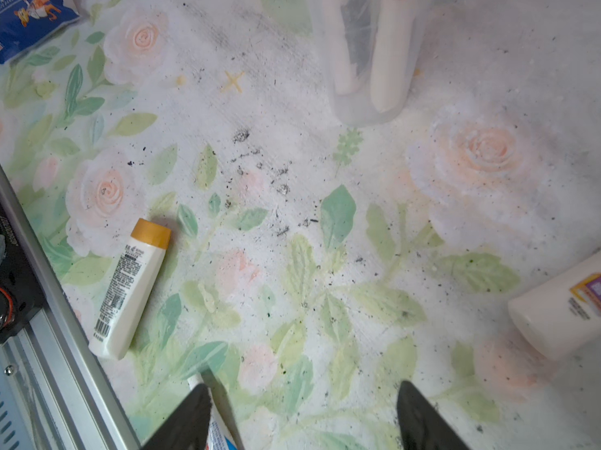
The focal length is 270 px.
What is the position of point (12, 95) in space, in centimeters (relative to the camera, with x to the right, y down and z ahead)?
(-37.6, -15.7, 36.6)

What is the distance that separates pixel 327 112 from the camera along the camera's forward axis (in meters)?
0.257

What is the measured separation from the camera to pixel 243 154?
0.270 m

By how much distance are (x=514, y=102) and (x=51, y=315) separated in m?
0.475

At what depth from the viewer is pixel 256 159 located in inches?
10.45

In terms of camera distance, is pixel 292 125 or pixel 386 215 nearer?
pixel 386 215

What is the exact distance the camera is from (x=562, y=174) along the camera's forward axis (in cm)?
20.4

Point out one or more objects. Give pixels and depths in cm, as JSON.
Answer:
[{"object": "blue-white packet", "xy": [19, 17], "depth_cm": 34.1}, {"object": "toothpaste tube", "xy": [223, 443], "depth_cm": 21.0}]

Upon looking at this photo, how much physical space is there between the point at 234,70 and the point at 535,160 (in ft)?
0.917

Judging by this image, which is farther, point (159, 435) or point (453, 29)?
point (453, 29)

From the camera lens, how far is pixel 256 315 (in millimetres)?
236

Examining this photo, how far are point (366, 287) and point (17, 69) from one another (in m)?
0.513

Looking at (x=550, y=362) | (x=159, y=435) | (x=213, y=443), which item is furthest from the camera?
(x=213, y=443)

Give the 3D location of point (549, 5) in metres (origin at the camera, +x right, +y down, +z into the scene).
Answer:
(0.204, -0.167, 0.231)

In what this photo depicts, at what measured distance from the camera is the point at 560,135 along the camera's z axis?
210 mm

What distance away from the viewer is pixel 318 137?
25.5 cm

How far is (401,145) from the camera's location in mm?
236

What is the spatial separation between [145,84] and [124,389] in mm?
298
